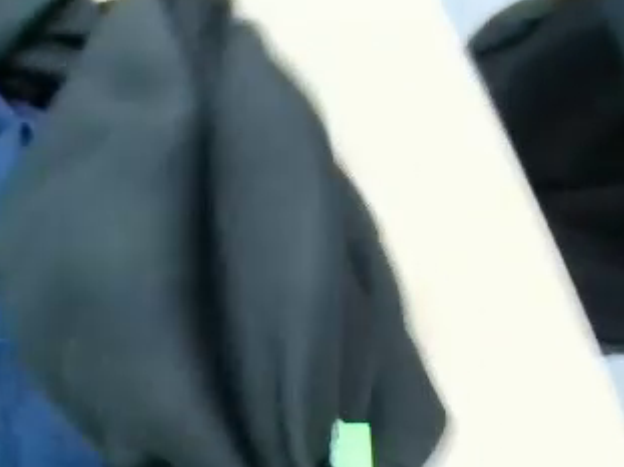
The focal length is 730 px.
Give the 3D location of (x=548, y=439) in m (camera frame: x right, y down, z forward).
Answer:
(0.129, 0.111, 0.372)

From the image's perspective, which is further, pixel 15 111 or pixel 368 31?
pixel 368 31

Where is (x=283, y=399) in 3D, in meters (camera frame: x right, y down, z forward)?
(-0.005, 0.027, 0.119)

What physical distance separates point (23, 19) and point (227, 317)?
8.32 inches

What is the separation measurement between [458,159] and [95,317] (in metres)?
0.273

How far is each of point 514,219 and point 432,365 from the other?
8.9 centimetres

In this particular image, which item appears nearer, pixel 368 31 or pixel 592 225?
pixel 368 31

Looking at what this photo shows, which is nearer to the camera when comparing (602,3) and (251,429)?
(251,429)

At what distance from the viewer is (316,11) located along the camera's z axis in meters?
0.367

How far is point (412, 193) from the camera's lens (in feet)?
1.210

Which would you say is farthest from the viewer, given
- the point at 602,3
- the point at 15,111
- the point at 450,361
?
the point at 602,3

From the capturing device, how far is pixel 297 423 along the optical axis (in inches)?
4.61

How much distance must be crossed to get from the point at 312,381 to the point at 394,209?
0.252 metres

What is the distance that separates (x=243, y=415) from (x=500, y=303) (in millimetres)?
276

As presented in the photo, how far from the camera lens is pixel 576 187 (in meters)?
0.560

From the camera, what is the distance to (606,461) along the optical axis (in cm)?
37.6

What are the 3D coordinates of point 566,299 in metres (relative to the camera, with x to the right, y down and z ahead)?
(0.138, 0.034, 0.378)

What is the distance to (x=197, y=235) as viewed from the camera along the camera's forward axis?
0.437 feet

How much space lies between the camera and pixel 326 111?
14.38 inches

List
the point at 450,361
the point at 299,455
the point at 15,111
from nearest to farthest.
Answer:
the point at 299,455, the point at 15,111, the point at 450,361

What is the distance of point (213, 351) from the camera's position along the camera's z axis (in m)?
0.123

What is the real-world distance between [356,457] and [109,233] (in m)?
0.061

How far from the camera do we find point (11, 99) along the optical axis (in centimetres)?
29.0
